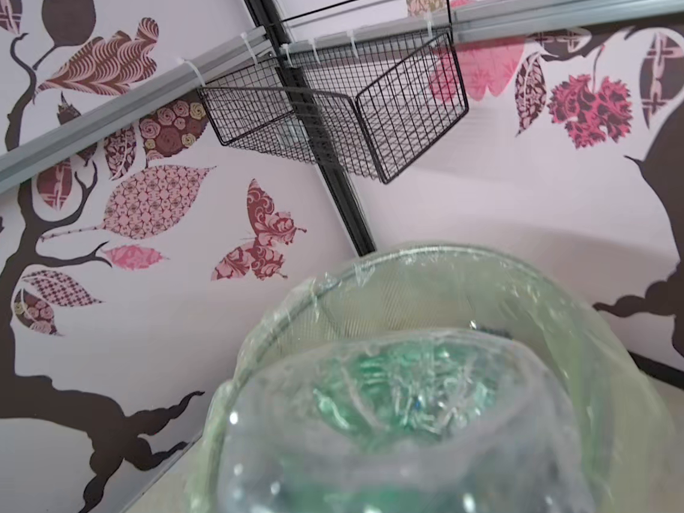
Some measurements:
Measure how much further back the point at x=149, y=23 is relative to the point at x=649, y=506. Roughly is fine. Tell me briefly. Estimated 0.21 m.
How far is the point at x=149, y=23 away from the point at x=59, y=362? Roughly is fine. Tell me briefly. About 0.45 m.
Is the point at x=59, y=362 located more distant from the camera compared to the point at x=18, y=35? Reply YES or NO. YES.
what is distance of the point at x=577, y=101 to the camera
Roughly is fine. Tell me briefly. The depth is 0.38 m.
the camera and the point at x=56, y=415 more than 1 m apart? Reply YES or NO. NO.
Tell me the distance from the viewpoint to the point at x=27, y=224. Roughly is fine. Tell me briefly. Somewhere near 0.57 m.
Now find how far the point at x=27, y=224 is from the point at x=18, y=35. Roughly is fine. Tell me briefly. Approximately 0.21 m.
